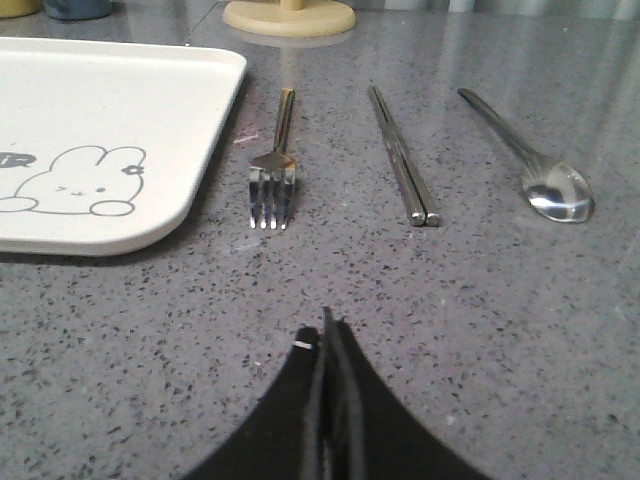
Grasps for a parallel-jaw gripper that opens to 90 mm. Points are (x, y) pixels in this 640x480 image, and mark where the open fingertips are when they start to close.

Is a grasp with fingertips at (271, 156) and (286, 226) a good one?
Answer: Yes

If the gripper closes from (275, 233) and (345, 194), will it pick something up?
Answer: No

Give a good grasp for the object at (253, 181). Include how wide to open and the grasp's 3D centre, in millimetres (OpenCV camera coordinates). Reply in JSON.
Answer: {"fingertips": [[229, 187], [317, 189]], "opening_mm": 45, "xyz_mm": [-22, -21, 253]}

